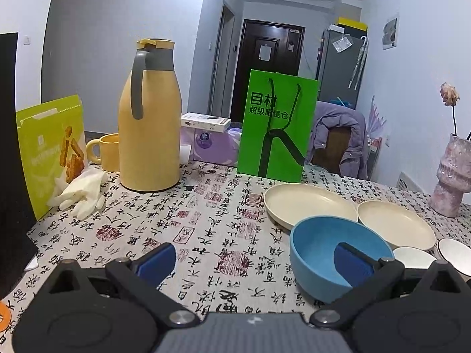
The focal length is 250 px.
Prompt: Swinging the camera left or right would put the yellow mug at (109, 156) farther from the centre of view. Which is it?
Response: Right.

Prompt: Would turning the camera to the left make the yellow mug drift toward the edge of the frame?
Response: No.

